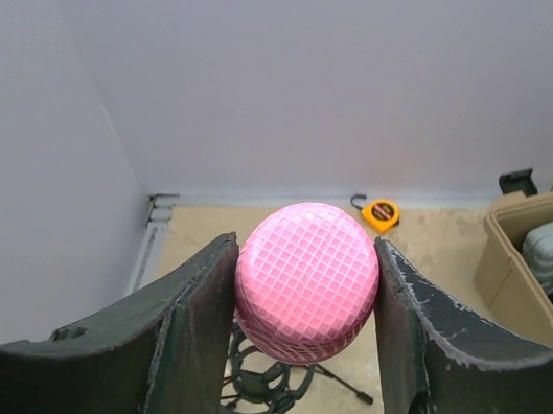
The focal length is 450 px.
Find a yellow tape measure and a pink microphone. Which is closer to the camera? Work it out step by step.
Yellow tape measure: at (381, 214), depth ~ 78.0 cm
Pink microphone: at (306, 273), depth ~ 12.3 cm
Compare the depths: 12.3 < 78.0
Answer: pink microphone
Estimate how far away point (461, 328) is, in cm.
7.7
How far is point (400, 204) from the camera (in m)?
0.82
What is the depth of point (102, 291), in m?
0.69
